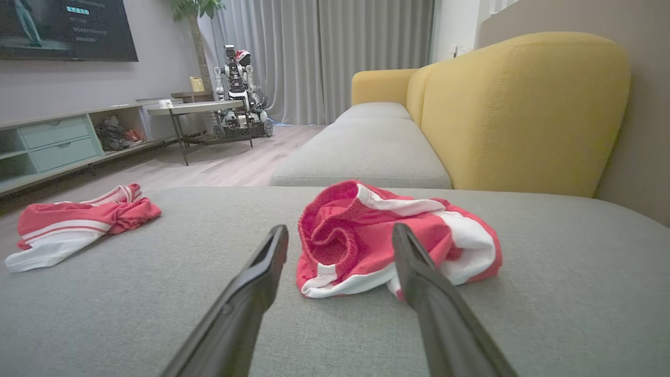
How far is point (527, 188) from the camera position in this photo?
635 millimetres

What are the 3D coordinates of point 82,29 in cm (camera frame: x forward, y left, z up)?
(199.0, 209.0, 149.0)

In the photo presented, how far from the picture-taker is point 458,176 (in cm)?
74.7

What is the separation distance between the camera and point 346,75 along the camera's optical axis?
3.680 meters

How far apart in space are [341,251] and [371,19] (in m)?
3.977

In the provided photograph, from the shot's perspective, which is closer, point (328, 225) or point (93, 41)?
point (328, 225)

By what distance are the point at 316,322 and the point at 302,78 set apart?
161.99 inches

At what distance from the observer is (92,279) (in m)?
0.331

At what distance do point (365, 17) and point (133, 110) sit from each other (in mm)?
2946

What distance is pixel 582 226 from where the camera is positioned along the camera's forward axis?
38.5 cm

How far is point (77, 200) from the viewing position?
1612 millimetres

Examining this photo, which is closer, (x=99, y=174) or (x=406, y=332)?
(x=406, y=332)

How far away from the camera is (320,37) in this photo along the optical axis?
3534 mm

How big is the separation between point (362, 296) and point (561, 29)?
1106mm

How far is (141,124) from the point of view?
2.334m

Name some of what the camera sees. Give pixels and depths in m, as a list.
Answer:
- low cabinet (57, 141): 1.692 m

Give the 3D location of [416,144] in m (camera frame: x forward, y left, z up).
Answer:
(1.005, -0.315, 0.254)

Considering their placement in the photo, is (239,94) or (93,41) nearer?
(93,41)
